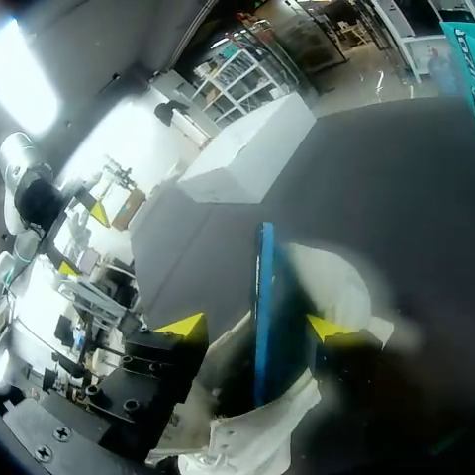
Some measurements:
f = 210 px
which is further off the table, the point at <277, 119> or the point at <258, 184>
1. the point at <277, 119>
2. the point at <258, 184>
1
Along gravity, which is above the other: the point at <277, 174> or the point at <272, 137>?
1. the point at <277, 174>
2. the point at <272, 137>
2
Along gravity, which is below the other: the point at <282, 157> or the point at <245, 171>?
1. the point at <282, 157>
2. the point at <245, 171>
1
